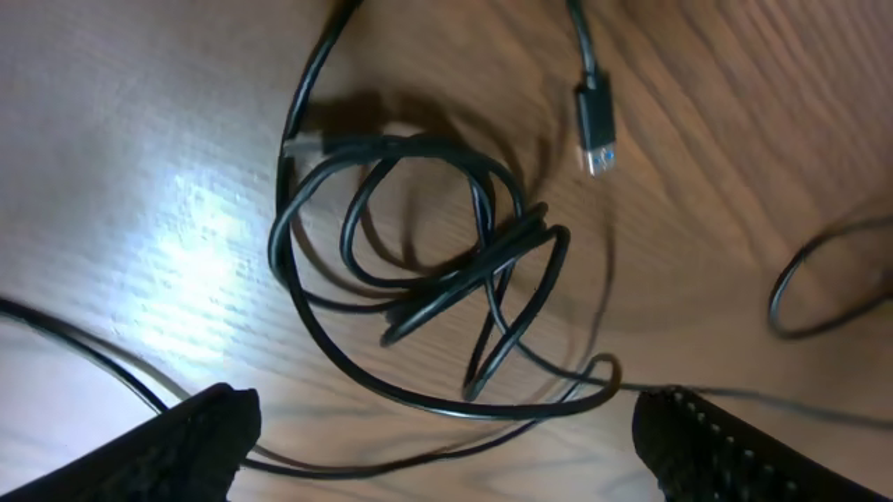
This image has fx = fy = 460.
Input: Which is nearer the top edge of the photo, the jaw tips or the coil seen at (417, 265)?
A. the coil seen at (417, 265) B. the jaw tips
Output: A
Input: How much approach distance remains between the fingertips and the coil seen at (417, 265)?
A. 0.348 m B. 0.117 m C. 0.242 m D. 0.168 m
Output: B
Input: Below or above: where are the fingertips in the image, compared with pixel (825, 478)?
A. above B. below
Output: A
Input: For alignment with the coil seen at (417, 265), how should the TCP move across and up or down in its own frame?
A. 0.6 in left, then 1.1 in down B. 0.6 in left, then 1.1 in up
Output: A
